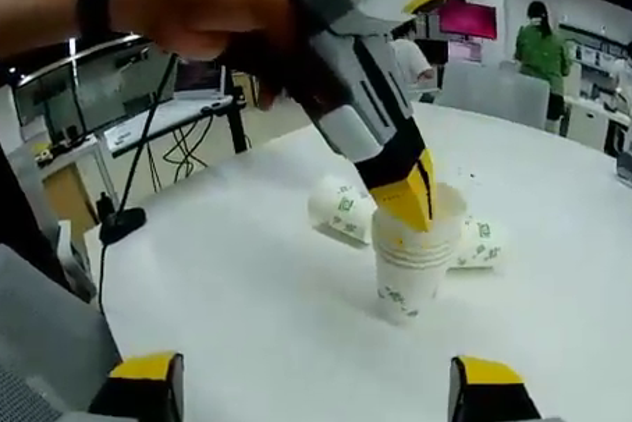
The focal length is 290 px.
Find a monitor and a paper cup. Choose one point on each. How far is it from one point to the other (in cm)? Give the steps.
Monitor: pixel (462, 18), depth: about 209.4 cm
Paper cup: pixel (338, 206), depth: about 35.6 cm
Difference in the image plane: about 238.9 cm
Depth difference = 209.4 - 35.6 = 173.8 cm
Distance = sqrt(difference in the image plane^2 + depth difference^2) = sqrt(238.9^2 + 173.8^2) = 295.4 cm
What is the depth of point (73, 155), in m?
1.321
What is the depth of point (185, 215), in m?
0.483
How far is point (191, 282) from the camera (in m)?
0.339
